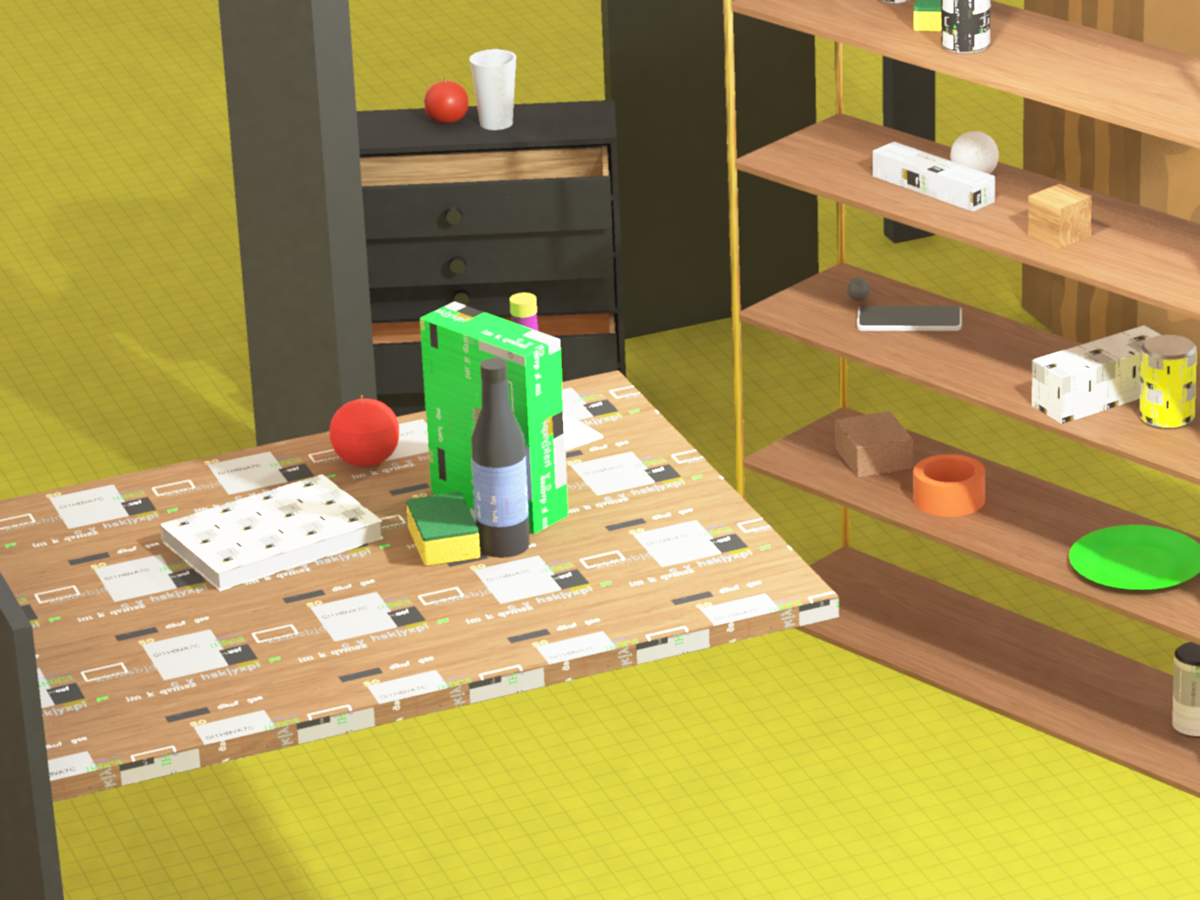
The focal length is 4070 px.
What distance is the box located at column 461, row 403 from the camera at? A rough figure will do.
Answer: It's roughly 469 cm from the lens.
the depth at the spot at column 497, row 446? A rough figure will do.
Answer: I'd say 457 cm.
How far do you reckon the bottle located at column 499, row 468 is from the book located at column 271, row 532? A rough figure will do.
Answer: approx 28 cm
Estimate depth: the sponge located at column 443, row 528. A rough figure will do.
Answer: 462 cm or so.
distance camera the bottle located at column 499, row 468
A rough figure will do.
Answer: About 458 cm.
